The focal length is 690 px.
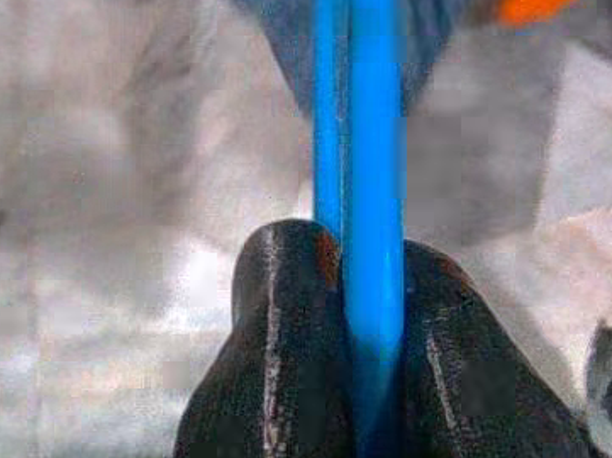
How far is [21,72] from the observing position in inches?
39.92

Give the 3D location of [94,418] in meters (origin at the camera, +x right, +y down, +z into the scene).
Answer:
(-0.239, 0.213, 0.774)

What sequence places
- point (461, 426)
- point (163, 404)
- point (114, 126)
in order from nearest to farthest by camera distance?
point (461, 426) < point (163, 404) < point (114, 126)

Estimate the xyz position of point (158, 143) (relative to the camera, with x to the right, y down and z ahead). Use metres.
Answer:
(-0.203, -0.118, 0.947)

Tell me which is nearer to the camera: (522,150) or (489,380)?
(489,380)

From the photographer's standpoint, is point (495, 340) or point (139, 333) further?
point (139, 333)

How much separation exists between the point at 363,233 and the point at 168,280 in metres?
0.798

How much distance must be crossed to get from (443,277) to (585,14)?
1048 millimetres

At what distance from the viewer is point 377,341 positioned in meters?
0.071

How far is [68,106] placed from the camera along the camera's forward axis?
98.1cm

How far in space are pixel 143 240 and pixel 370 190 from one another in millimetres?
829

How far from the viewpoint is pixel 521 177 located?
0.884m

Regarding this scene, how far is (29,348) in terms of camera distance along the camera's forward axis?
0.817m

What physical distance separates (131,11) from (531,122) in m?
0.624

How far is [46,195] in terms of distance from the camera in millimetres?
913

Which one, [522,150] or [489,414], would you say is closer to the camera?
[489,414]

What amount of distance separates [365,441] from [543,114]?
36.51 inches

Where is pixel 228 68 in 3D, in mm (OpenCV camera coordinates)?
(-114, -234, 1005)

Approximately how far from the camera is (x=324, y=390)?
0.208 ft

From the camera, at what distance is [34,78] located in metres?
1.008

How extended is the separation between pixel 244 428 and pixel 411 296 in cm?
2.4

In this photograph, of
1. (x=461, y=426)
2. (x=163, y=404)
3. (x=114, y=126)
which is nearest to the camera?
(x=461, y=426)

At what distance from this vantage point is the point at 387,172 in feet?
0.255
